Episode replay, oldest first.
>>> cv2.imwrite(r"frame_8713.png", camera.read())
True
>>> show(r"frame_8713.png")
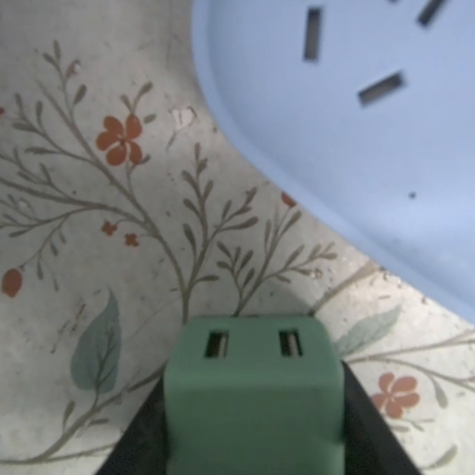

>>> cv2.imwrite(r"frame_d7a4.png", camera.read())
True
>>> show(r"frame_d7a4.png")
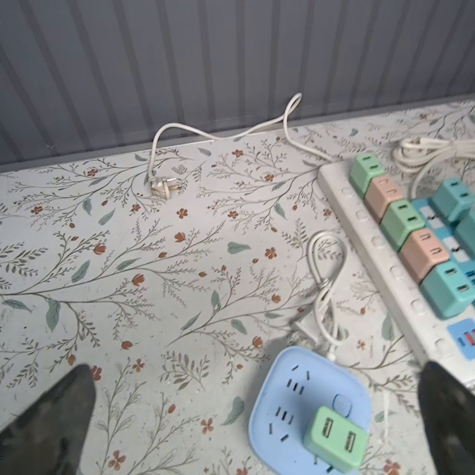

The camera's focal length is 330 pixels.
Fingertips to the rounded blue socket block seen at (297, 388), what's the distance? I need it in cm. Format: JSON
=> {"estimate_cm": 25.0}
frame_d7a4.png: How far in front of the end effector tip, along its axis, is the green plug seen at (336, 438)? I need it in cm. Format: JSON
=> {"estimate_cm": 8.2}
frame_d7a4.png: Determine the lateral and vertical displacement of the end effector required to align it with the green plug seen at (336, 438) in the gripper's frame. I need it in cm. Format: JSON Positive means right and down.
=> {"right_cm": 6.3, "down_cm": 17.8}
